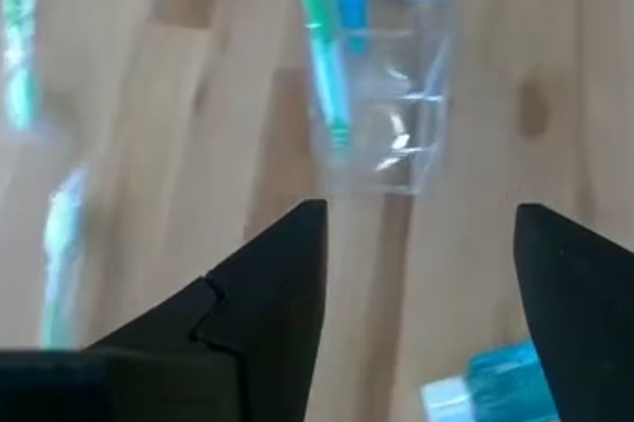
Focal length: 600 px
If the white cap located at [447, 400] were pushed directly away from the centre of the photo, which way would it move in the image, left or right? Answer: right
If the image centre were the origin and the x-axis pointed left, would the white cap located at [447, 400]'s x value be positive or negative? Answer: negative
